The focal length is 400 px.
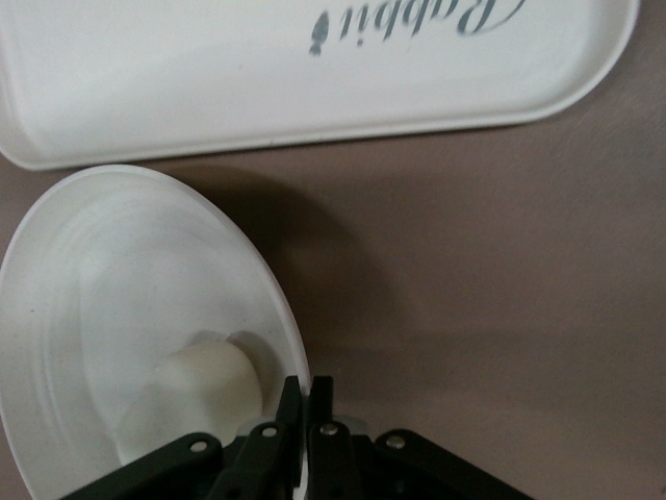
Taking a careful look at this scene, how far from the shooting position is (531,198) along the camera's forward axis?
162mm

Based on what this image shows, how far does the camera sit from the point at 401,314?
0.615 feet

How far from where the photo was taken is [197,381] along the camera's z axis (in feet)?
0.59

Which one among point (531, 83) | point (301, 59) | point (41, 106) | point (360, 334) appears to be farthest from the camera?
point (41, 106)

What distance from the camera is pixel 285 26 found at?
0.17 meters

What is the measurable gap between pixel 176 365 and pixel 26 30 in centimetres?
19.2

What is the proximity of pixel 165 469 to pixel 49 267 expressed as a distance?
156 mm

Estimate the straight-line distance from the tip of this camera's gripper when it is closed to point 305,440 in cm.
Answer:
2.6

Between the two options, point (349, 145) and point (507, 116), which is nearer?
point (507, 116)

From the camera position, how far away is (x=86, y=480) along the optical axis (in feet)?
0.69

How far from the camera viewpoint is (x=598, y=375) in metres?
0.17

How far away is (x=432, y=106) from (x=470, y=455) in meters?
0.16

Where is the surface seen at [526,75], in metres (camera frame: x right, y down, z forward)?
(0.072, -0.066, 0.150)

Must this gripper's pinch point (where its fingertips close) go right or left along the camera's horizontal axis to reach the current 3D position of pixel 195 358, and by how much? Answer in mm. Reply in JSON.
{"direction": "left", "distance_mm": 55}

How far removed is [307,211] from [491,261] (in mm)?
85

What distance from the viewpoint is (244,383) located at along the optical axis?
189 mm

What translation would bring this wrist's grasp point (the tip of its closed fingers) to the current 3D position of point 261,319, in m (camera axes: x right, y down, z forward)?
(-0.024, -0.028, 0.025)

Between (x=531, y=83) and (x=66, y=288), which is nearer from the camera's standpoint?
(x=531, y=83)

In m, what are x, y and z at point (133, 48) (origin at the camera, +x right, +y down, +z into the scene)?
(-0.098, -0.098, 0.193)

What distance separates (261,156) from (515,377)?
154 millimetres

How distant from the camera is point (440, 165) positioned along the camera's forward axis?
16.9cm

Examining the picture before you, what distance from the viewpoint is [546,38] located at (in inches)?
5.73

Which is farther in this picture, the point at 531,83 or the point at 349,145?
the point at 349,145

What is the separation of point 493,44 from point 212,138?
128 millimetres

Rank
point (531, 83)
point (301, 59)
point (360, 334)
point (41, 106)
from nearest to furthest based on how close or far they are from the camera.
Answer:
point (531, 83) → point (301, 59) → point (360, 334) → point (41, 106)

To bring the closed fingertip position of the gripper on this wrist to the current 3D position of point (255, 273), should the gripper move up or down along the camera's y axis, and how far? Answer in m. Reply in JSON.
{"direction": "up", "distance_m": 0.050}

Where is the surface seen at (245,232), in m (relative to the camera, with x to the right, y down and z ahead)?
(-0.045, -0.009, 0.201)
